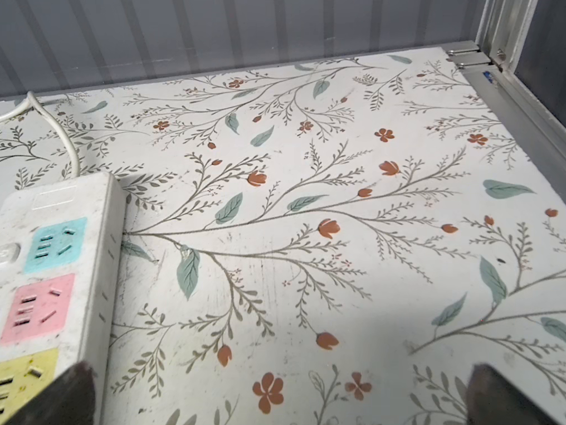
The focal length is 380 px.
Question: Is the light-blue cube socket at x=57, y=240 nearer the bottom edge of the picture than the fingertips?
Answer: no

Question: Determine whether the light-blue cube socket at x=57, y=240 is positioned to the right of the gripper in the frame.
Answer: no

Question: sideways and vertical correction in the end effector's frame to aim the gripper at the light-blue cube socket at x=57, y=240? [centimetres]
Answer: left by 14.2 centimetres and down by 6.1 centimetres

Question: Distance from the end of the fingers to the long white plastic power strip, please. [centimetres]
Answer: 17.6 centimetres

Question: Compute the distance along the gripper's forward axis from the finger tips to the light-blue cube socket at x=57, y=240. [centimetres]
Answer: 13.9 centimetres

